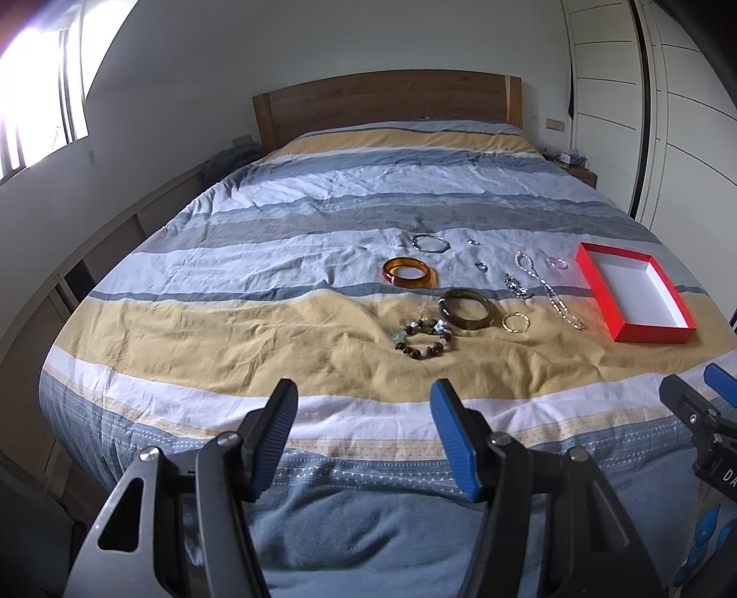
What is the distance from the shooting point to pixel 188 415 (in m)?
0.272

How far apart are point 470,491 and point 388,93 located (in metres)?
2.009

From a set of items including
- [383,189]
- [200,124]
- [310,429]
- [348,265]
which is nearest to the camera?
[310,429]

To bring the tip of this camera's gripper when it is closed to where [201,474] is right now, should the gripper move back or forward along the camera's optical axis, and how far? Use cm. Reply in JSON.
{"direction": "back", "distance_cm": 7.5}

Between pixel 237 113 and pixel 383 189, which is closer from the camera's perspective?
pixel 383 189

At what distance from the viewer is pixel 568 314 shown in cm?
32.6

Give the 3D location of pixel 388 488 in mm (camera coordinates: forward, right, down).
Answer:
(197, 19, 146)

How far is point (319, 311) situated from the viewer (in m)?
0.387

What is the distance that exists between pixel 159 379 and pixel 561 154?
2.546 meters

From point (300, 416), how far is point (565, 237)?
586 millimetres

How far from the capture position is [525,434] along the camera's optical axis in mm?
215

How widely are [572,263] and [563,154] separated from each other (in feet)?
5.781

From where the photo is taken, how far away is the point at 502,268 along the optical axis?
1.386 feet

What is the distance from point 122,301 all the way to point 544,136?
2.501m

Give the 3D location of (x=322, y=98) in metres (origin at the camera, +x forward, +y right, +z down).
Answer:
(1.490, -0.281, -1.417)

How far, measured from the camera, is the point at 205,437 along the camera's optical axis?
0.823ft

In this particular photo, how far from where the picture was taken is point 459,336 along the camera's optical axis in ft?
1.046

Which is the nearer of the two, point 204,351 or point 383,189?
point 204,351

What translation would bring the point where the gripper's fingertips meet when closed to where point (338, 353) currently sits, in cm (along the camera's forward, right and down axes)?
(19.7, -3.0, 1.6)

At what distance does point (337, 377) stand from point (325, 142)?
146.2 cm

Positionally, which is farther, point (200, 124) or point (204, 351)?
point (200, 124)

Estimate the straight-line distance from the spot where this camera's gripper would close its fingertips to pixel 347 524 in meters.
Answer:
0.134

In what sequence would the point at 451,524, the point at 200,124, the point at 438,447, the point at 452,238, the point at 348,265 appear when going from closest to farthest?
the point at 451,524, the point at 438,447, the point at 348,265, the point at 452,238, the point at 200,124

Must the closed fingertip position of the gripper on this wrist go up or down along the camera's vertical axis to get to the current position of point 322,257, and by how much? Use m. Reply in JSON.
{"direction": "up", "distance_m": 0.127}

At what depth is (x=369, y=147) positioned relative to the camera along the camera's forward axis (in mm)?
1285

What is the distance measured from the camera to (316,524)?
0.561 feet

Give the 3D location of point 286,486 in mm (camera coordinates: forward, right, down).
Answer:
(199, -66, 150)
